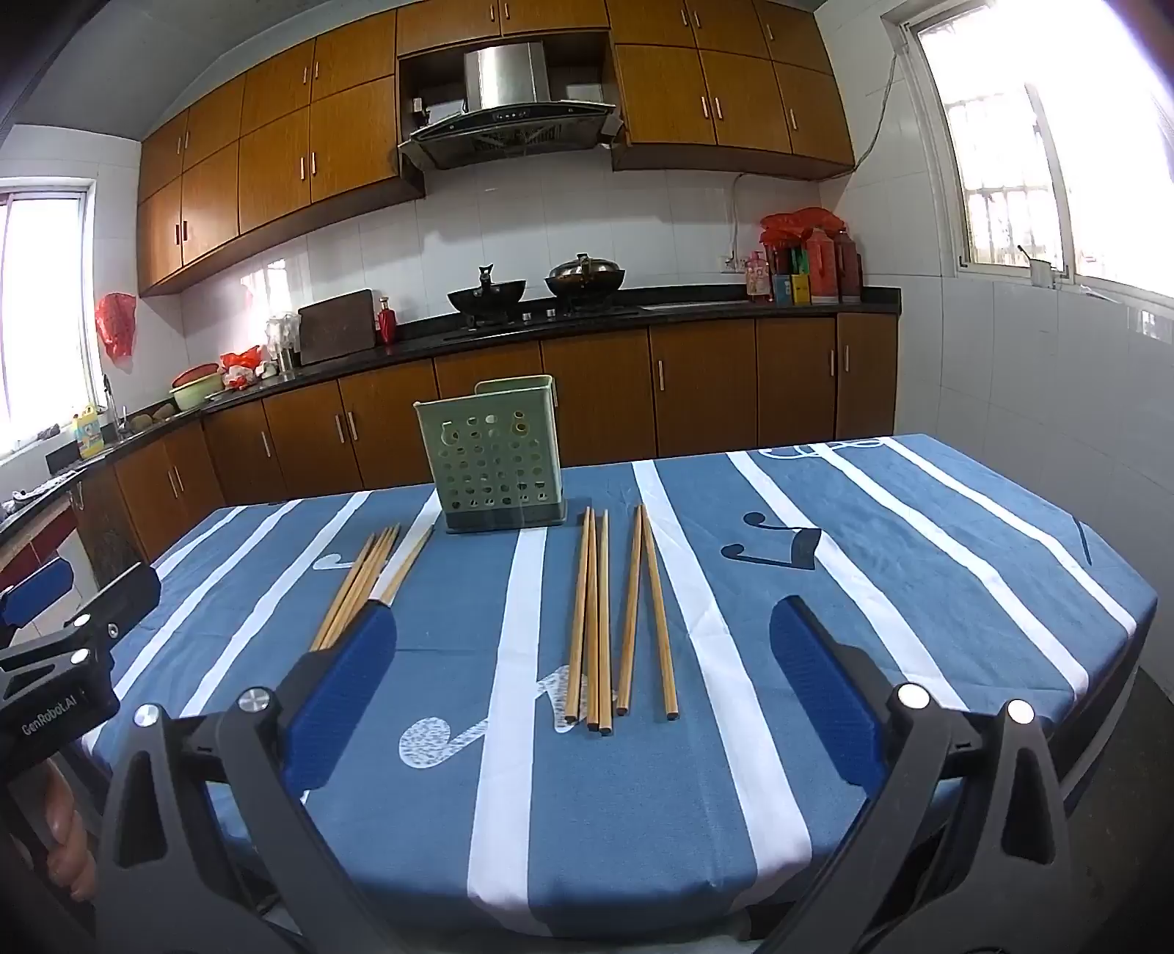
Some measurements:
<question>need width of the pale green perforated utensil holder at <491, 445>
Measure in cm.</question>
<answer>12.7 centimetres.</answer>
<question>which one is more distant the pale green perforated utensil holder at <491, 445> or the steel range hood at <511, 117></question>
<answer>The steel range hood.</answer>
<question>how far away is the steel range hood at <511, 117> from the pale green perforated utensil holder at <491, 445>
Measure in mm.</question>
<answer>1549 millimetres.</answer>
